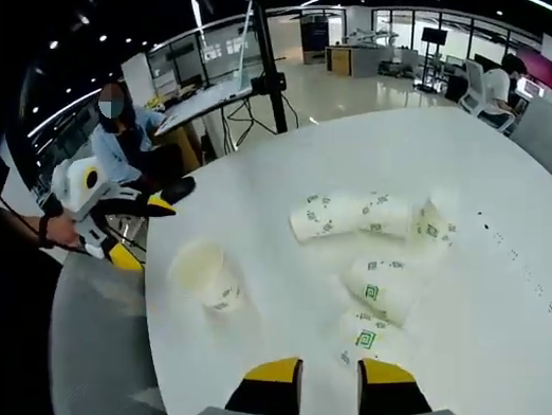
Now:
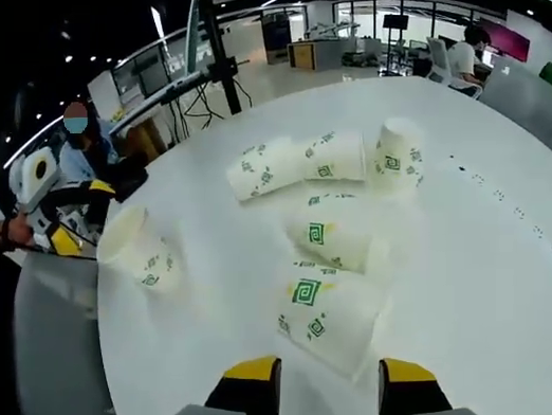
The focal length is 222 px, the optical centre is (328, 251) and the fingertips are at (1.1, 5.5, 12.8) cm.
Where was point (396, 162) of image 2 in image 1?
[435, 231]
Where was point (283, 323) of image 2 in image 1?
[345, 357]
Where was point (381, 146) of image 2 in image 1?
[424, 215]
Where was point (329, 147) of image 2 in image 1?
[383, 209]
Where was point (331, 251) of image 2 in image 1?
[381, 306]
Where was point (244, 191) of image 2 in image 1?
[306, 234]
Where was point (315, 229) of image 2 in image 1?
[371, 289]
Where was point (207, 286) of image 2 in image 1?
[271, 315]
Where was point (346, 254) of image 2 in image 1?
[394, 311]
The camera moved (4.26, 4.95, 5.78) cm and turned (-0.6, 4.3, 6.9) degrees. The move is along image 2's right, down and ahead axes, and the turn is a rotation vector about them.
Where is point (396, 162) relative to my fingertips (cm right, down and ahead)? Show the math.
Same point in image 1: (435, 231)
Lens distortion: too large to triangulate
Depth ~ 21.2 cm
Right of the camera ~ 7.1 cm
Down from the camera ~ -9.4 cm
From the fingertips = (right, down, depth) - fingertips = (7.1, -9.4, 21.2) - (1.1, 5.5, 12.8) = (6.0, -14.9, 8.4) cm
Would closing now pinch that exact spot? no
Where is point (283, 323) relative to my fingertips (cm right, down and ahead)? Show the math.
Same point in image 1: (345, 357)
Lens distortion: too large to triangulate
Depth ~ 16.0 cm
Right of the camera ~ -3.4 cm
Down from the camera ~ 5.5 cm
From the fingertips = (right, down, depth) - fingertips = (-3.4, 5.5, 16.0) - (1.1, 5.5, 12.8) = (-4.5, 0.0, 3.2) cm
Would closing now pinch that exact spot? no
